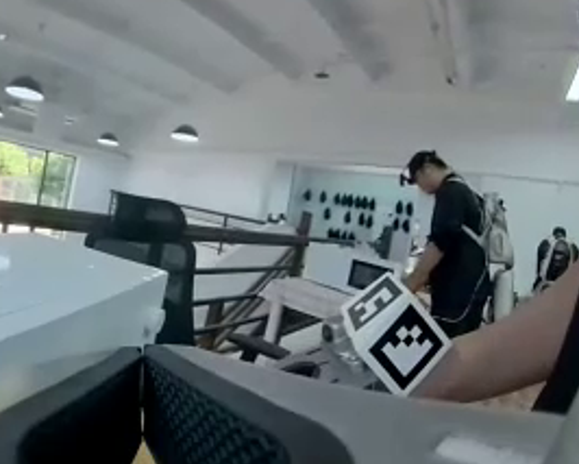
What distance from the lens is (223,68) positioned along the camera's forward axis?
5.379m

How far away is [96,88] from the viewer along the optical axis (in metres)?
4.747

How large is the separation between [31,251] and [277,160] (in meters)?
5.511

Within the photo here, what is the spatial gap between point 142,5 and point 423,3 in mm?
3340

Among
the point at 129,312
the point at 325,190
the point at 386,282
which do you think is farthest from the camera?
the point at 325,190

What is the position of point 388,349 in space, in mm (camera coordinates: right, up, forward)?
(82, -93, 279)

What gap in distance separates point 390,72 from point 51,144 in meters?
5.771

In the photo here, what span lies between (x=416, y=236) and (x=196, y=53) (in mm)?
4867

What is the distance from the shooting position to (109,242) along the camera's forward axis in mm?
1057

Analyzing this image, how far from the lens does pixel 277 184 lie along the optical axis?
583.1cm

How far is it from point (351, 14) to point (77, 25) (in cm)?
377.2

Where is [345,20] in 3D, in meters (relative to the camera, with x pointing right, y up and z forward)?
(0.871, 2.557, 3.849)

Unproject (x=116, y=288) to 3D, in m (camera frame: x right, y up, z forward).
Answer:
(-0.208, -0.078, 0.372)

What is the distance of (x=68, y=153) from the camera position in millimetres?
4451

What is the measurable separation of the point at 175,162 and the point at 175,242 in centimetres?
478.6

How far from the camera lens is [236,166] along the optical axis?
228.28 inches

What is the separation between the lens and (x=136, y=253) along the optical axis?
3.889ft

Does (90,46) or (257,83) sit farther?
(257,83)

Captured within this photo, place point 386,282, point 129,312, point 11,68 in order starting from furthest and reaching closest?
1. point 11,68
2. point 129,312
3. point 386,282

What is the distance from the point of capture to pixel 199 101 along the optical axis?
580.9 centimetres

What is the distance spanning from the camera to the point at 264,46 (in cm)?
452.2

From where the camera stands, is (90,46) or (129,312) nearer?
(129,312)

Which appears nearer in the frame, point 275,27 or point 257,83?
point 275,27
